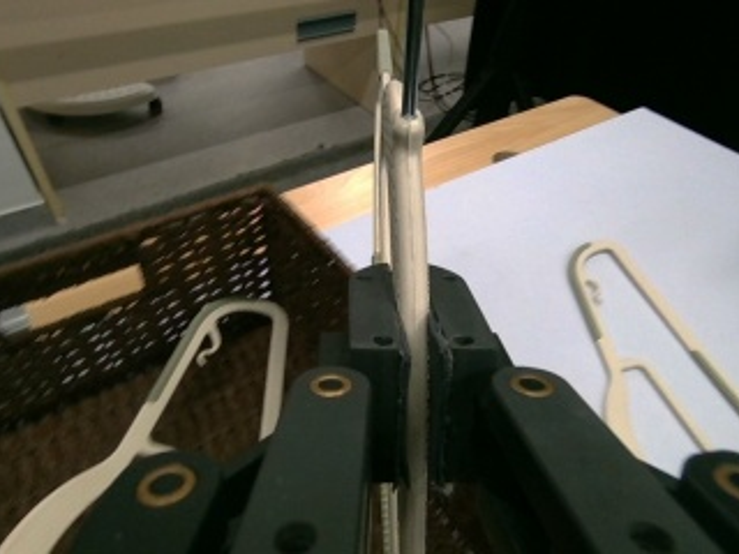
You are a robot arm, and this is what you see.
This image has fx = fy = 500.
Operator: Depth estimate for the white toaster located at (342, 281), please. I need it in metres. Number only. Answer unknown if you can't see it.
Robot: unknown
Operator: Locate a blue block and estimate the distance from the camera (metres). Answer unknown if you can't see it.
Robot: unknown
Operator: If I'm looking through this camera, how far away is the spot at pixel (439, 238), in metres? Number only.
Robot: 0.486
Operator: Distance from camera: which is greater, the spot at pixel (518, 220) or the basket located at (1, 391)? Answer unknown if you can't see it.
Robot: spot at pixel (518, 220)
